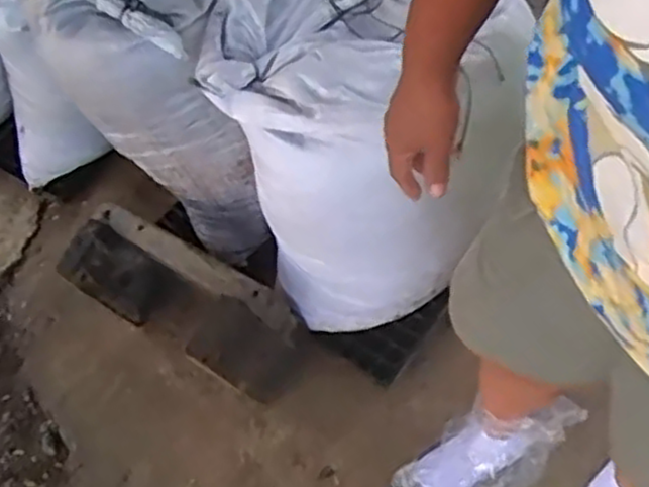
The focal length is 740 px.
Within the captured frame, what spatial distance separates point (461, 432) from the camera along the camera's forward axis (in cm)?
115.9

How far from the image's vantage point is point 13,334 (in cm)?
156.1

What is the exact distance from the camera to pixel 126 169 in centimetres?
171.5

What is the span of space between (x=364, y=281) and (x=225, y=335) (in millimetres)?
229

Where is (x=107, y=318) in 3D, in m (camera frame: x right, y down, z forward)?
(-0.426, 0.148, 1.435)

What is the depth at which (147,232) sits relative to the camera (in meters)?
1.238

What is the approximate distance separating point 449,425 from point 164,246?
540 millimetres

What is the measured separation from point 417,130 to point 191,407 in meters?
0.905

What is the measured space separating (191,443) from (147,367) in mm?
167

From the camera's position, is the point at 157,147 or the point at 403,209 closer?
the point at 403,209

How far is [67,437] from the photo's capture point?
1421 millimetres

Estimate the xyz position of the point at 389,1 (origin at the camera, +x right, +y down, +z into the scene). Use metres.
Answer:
(0.088, -0.332, 1.016)

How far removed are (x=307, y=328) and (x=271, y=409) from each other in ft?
0.502

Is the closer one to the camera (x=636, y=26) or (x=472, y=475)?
(x=636, y=26)

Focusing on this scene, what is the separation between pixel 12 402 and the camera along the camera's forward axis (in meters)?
1.473

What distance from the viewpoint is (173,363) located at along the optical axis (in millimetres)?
1369

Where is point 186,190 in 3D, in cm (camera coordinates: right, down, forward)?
(-24.7, -9.4, 130.4)

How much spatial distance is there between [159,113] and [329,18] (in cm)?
29.3

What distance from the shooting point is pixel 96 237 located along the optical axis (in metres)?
1.236

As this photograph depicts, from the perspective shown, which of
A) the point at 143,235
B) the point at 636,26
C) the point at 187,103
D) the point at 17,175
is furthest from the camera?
the point at 17,175

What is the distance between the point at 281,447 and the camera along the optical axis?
4.191ft

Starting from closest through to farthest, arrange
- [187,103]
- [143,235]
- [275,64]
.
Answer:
1. [275,64]
2. [187,103]
3. [143,235]

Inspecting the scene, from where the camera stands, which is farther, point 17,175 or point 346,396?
point 17,175
